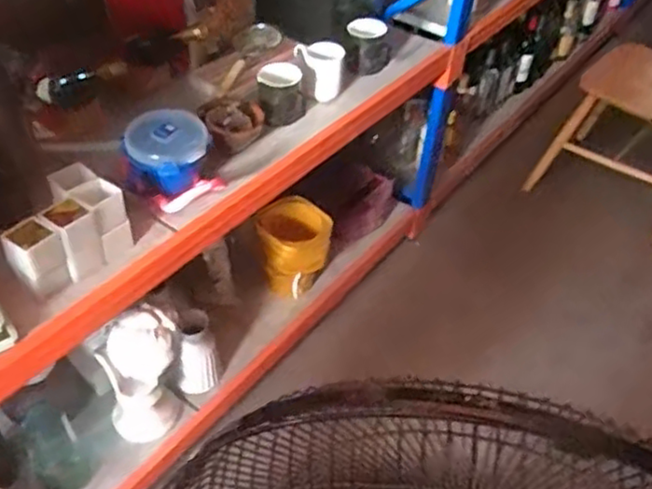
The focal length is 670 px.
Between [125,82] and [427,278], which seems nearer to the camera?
[125,82]

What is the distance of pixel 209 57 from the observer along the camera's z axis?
1400mm

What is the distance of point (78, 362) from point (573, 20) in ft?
6.726

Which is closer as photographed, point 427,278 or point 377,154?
point 427,278

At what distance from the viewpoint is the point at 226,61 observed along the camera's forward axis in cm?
142.5

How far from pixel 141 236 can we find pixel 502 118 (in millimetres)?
1545

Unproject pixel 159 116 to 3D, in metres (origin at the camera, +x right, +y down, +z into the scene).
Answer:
(-0.279, -0.215, 1.114)

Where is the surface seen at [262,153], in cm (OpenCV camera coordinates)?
(-11.8, -16.9, 124.9)

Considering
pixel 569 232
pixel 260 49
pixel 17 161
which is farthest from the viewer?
pixel 569 232

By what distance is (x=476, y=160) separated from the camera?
219.0 cm

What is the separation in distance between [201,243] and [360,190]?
79.7 centimetres

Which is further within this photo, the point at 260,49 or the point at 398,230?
the point at 398,230

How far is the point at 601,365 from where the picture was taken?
1.622m

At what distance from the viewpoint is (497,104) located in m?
2.245

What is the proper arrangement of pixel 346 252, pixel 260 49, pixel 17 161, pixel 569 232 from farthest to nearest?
1. pixel 569 232
2. pixel 346 252
3. pixel 260 49
4. pixel 17 161

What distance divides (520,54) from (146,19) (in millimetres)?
1380

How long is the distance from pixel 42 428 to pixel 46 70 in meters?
0.685

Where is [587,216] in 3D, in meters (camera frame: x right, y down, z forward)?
(0.796, -0.084, 2.096)

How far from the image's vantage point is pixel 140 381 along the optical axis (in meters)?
1.278

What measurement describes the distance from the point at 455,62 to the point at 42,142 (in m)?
0.986

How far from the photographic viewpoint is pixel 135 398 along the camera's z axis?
1319mm

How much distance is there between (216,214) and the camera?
1140 mm

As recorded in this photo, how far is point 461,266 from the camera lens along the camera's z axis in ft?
6.275
